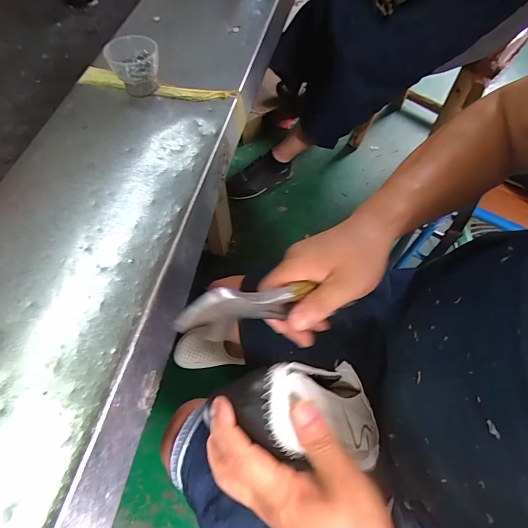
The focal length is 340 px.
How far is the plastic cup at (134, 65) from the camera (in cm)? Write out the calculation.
Opposite edges: (133, 34), (133, 96)
Physical size ≈ 8.0 cm
Size in the image = 96 − 34 = 62 px
Distance = focal length × physical size ÷ size in the image = 340 × 8.0 ÷ 62 = 43.9 cm
